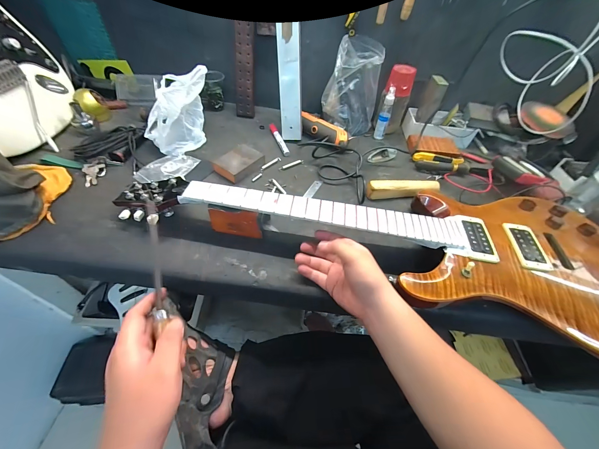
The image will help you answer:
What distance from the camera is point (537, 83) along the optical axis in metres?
0.605

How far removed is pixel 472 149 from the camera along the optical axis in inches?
29.38

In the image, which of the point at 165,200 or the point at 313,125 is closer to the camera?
the point at 165,200

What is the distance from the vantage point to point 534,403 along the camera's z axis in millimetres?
1164

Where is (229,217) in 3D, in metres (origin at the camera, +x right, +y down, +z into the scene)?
(-0.122, -0.012, 0.444)

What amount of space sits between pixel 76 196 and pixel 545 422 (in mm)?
1949

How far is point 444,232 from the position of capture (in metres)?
0.430

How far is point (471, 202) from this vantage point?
623mm

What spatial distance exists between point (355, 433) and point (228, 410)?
0.230 m

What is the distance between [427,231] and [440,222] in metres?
0.039

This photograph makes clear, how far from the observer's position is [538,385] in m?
0.997

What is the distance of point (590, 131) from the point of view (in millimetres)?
622

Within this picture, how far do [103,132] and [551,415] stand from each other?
6.717 ft

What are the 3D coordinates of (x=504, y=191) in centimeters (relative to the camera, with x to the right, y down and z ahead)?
(48.0, -7.7, 59.2)

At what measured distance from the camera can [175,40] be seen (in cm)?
67.5

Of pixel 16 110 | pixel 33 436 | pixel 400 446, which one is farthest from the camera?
pixel 33 436

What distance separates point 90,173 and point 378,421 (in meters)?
0.752

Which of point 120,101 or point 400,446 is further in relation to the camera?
point 120,101

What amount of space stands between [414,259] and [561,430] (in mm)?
1457

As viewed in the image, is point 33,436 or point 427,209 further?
point 33,436

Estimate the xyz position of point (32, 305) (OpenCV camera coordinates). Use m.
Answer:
(-0.781, 0.237, 0.736)

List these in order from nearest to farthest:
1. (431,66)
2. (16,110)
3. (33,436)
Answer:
(16,110) → (431,66) → (33,436)

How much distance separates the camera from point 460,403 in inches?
11.02
